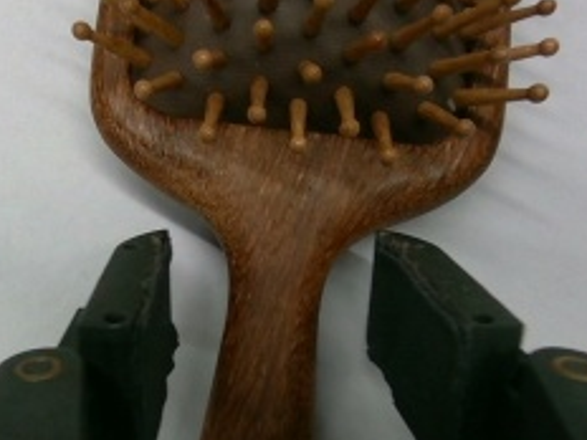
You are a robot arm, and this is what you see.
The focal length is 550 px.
Input: Locate the handle with one point.
Output: (264, 380)
Input: Estimate depth: pixel (120, 223). Tell me briefly.
Output: The depth of pixel (120, 223) is 0.115m.
Input: what depth is pixel (155, 163) at
Tell me briefly.
Output: The scene depth at pixel (155, 163) is 0.092m.
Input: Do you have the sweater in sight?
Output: no
